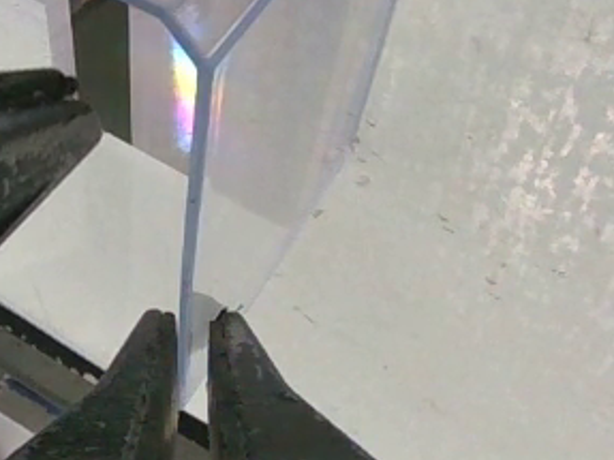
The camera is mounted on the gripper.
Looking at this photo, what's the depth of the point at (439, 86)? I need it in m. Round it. 0.16
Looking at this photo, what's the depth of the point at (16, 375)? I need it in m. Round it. 0.42
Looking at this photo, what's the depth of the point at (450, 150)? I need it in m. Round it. 0.17
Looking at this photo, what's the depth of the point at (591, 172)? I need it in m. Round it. 0.16
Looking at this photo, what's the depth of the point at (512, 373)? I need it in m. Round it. 0.22
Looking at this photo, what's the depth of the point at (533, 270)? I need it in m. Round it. 0.19
